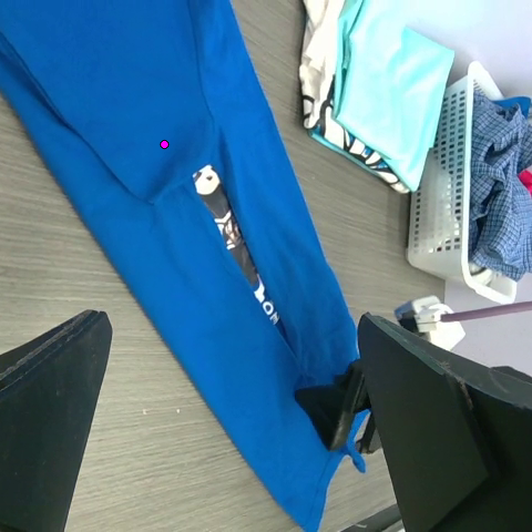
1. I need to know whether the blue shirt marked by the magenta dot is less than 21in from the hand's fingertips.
yes
